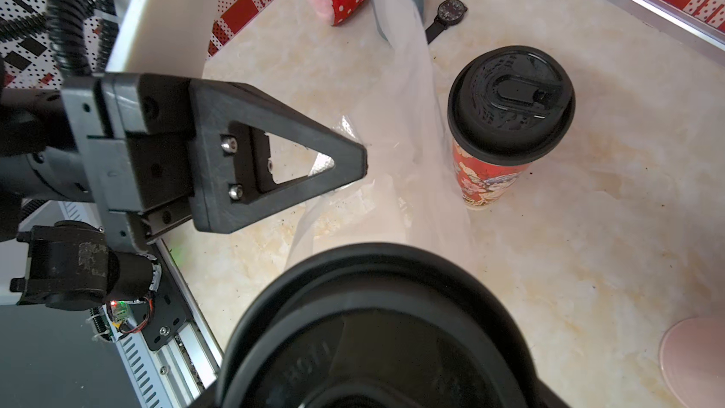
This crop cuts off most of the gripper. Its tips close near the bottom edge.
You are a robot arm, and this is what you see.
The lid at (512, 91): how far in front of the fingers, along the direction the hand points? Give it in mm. 163 mm
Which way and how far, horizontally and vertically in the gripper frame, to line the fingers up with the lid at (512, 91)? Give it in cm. right 9.9 cm, up 7.6 cm
